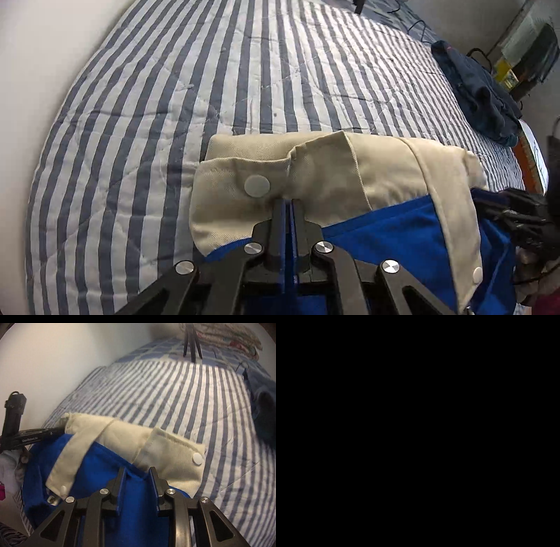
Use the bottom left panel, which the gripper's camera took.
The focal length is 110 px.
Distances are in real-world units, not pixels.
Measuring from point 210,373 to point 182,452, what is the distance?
29.8 centimetres

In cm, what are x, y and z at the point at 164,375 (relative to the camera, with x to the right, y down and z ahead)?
(7.5, -17.1, 28.9)

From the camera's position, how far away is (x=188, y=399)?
0.694 feet

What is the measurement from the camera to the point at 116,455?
128 mm

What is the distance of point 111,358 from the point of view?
21.17 inches

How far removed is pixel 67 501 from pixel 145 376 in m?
0.340

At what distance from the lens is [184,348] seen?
0.357 m

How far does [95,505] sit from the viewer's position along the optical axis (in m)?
0.058

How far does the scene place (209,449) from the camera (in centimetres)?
14.2

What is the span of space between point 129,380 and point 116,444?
0.827ft

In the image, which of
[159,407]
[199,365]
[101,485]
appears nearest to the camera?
[101,485]

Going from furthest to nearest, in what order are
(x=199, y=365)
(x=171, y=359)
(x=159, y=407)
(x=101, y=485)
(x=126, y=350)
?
(x=126, y=350) > (x=171, y=359) > (x=199, y=365) > (x=159, y=407) > (x=101, y=485)

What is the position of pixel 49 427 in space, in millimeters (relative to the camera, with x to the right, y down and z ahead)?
(-306, -30, 304)

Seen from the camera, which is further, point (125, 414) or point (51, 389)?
point (51, 389)

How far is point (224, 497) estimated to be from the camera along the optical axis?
0.319 ft

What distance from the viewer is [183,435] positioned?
167 mm

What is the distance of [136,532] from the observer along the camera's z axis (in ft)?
0.245

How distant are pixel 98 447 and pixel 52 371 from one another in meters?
0.438

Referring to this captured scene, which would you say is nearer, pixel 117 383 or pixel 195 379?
pixel 195 379

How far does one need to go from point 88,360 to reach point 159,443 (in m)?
0.550

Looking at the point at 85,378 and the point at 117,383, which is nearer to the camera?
the point at 117,383

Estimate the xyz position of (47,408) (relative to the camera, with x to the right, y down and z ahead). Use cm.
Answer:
(-37.3, -11.4, 34.9)

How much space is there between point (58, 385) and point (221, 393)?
1.849ft
